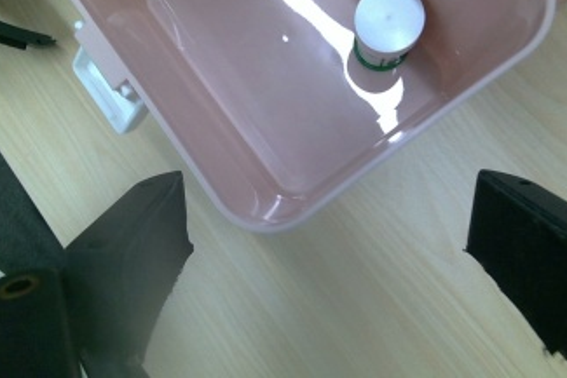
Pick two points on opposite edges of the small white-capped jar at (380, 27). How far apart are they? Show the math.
Actual span ≈ 3.9 cm
Edges: (355, 27), (423, 27)
Apparent span = 423 − 355 = 68 px
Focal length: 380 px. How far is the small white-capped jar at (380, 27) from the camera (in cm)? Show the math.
Distance from the camera = focal length × actual span / apparent span = 380 × 3.9 / 68 = 21.8 cm
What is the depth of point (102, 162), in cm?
30.4
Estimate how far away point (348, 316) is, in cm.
28.2
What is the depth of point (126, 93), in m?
0.171
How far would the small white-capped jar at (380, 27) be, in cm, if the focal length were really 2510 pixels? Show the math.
Distance from the camera = focal length × actual span / apparent span = 2510 × 3.9 / 68 = 144.0 cm
